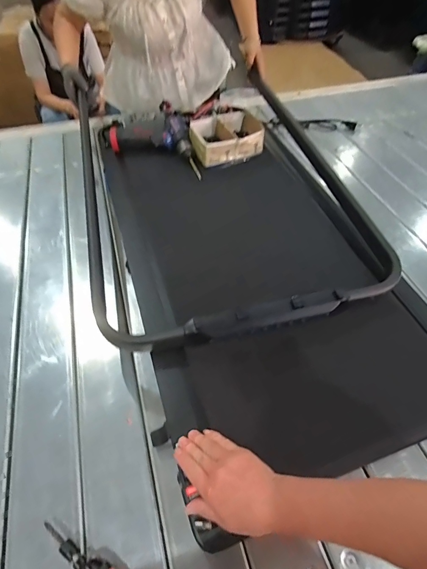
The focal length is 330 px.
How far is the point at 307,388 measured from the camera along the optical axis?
1.724 feet

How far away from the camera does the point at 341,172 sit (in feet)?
3.323

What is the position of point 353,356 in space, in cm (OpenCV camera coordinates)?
(23.0, 11.9, 54.9)

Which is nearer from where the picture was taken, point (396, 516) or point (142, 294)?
point (396, 516)

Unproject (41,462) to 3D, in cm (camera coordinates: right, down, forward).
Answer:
(-25.7, 26.7, 49.8)

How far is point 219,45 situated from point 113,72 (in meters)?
0.389

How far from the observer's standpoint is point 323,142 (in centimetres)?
112.1

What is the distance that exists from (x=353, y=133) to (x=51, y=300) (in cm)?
109.4

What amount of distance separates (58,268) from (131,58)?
2.598 feet

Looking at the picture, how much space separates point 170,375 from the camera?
50.6cm

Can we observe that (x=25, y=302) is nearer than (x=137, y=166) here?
Yes

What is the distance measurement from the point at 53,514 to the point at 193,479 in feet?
0.722

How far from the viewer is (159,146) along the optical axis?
0.882 metres

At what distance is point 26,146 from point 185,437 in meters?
1.114

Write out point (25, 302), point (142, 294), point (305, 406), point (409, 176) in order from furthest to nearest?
point (409, 176) → point (25, 302) → point (142, 294) → point (305, 406)

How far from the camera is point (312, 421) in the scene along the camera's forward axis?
1.698 ft

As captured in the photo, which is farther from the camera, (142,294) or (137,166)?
(137,166)

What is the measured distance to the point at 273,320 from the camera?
541 millimetres

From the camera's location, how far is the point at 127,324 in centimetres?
64.7

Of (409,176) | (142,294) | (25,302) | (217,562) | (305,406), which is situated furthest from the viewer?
(409,176)

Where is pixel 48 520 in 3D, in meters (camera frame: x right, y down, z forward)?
(-0.222, 0.317, 0.448)

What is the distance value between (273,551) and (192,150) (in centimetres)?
83.5

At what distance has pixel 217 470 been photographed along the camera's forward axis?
0.383 metres
